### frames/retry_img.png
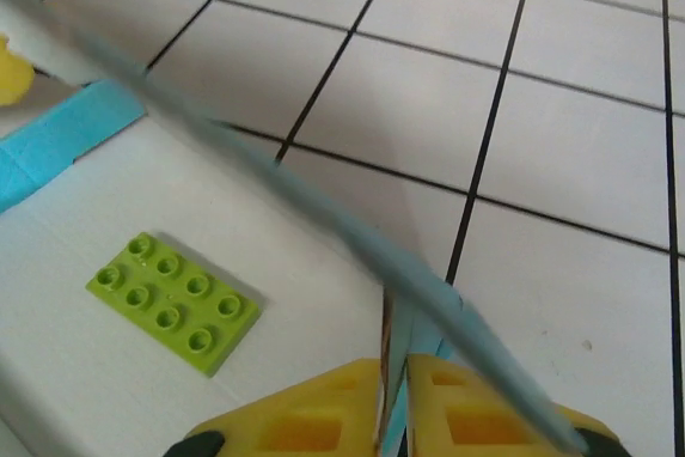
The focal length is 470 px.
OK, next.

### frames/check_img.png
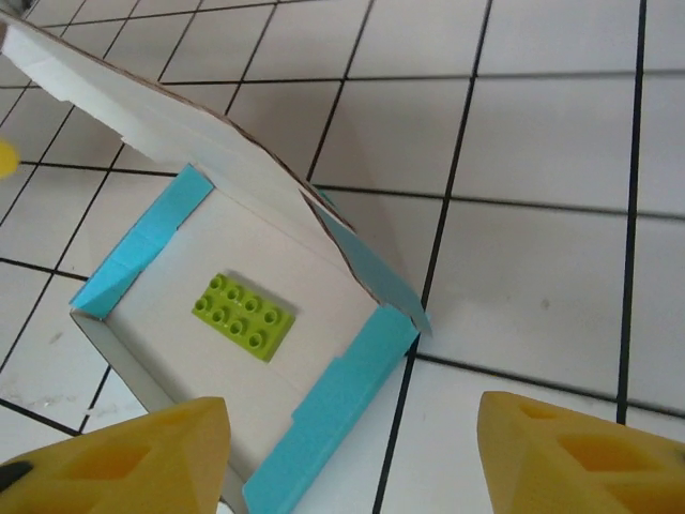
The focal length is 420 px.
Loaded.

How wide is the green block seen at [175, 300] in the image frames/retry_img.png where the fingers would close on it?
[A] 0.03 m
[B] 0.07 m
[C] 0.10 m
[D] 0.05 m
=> [A] 0.03 m
